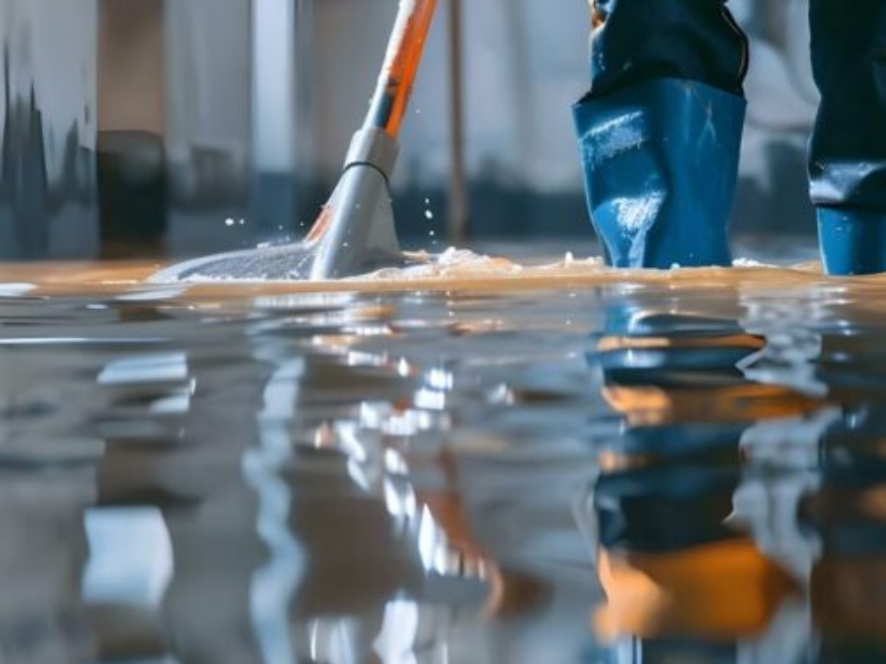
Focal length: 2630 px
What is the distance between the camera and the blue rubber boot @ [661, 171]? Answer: About 3.04 meters.
